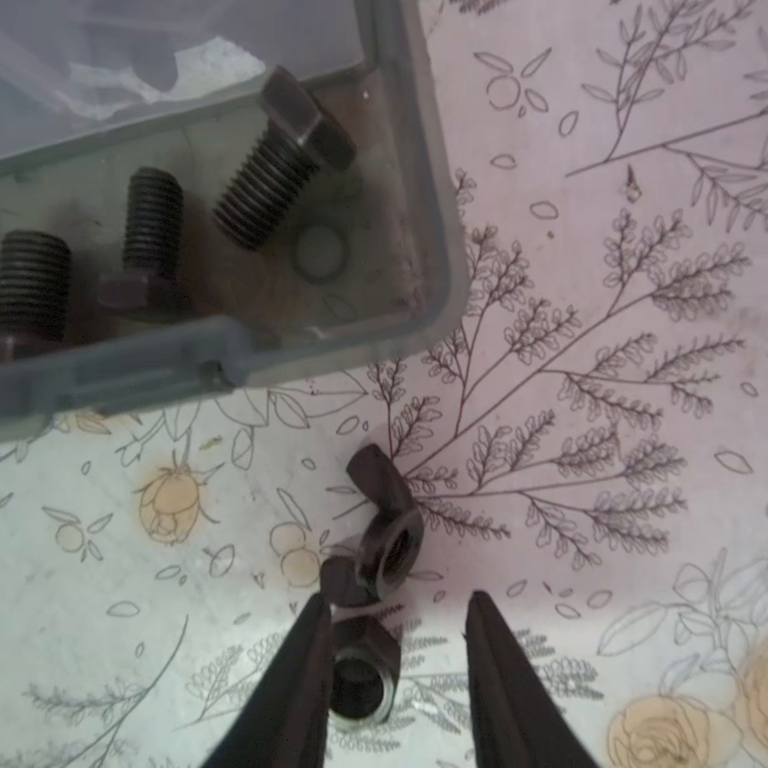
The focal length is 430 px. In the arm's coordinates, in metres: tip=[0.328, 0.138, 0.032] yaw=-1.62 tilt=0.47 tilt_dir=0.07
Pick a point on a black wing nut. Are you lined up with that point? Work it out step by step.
Black wing nut: at (385, 526)
Going straight down, the gripper lands at: (397, 596)
Offset right in the image ≈ -0.002 m
Offset up in the image ≈ 0.018 m
Image right, in the arm's axes = (cos(yaw), sin(yaw)) = (cos(-1.62), sin(-1.62)) = (-0.049, -0.999)
Image up, in the arm's axes = (-sin(yaw), cos(yaw)) = (0.999, -0.049)
Move = offset right * image right + offset up * image up = -0.002 * (-0.049, -0.999) + 0.018 * (0.999, -0.049) = (0.018, 0.001) m
New position = tip + move = (0.328, 0.138) + (0.018, 0.001) = (0.346, 0.139) m
Distance to move = sqrt(0.018^2 + 0.001^2) = 0.018 m
Lined up (within 0.02 m)? 0.018 < 0.02, so yes
